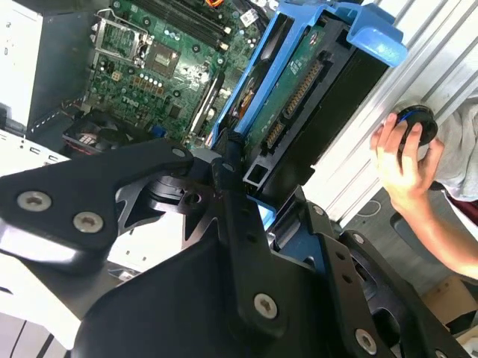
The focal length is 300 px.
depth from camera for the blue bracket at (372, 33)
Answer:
Roughly 9.3 centimetres.
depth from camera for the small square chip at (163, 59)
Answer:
Roughly 43.2 centimetres.
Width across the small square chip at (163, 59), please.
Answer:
Roughly 4.0 centimetres.
